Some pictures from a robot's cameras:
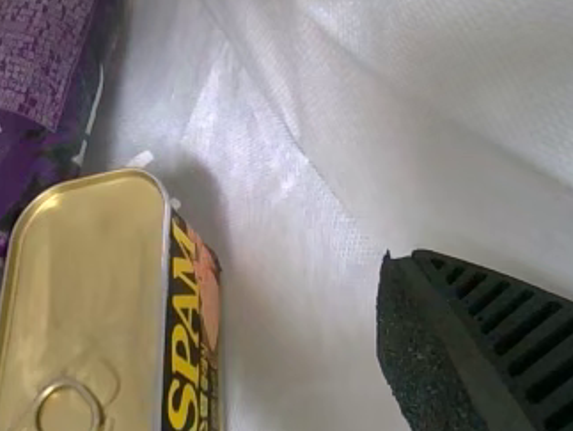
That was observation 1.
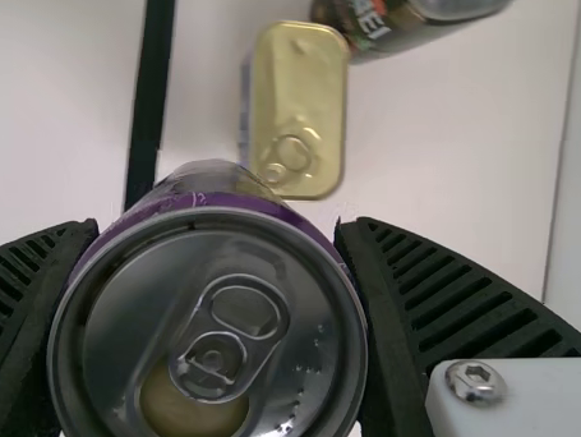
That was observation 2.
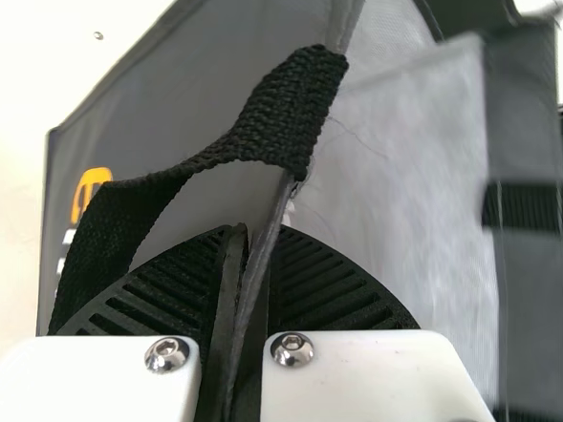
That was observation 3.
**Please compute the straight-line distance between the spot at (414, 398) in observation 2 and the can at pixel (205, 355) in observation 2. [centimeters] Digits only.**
3.4

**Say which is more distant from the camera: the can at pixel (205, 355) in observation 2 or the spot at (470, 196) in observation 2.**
spot at (470, 196) in observation 2

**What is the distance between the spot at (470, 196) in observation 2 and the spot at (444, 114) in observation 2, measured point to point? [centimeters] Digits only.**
6.3

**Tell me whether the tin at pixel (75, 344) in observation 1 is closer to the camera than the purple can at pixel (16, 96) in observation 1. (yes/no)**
yes

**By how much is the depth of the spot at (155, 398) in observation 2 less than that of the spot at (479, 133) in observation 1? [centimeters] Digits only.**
19.3

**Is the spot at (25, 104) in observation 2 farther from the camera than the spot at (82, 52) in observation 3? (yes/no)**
no

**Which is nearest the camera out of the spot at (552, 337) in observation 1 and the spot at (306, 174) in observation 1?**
spot at (552, 337) in observation 1

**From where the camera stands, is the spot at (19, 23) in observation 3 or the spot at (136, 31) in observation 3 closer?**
spot at (19, 23) in observation 3

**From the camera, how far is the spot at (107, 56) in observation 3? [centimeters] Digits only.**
57.2

